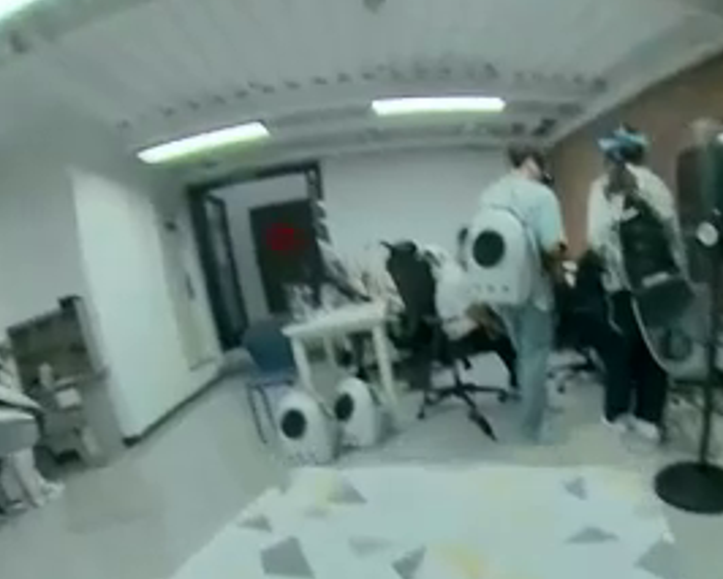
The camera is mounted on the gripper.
<question>Kindly provide the distance between pixel <145, 417> and pixel <520, 178>. (in m)</question>
<answer>3.81 meters</answer>
<question>I want to know how far pixel <357, 112> is from the camera. (in m)</question>
<answer>4.82 meters</answer>
<question>I'd like the distance from the camera to pixel <520, 178>. (in m)</question>
<answer>1.98 meters</answer>
<question>How far from pixel <346, 403> is pixel <563, 403> (m)?</question>
<answer>1.42 meters</answer>
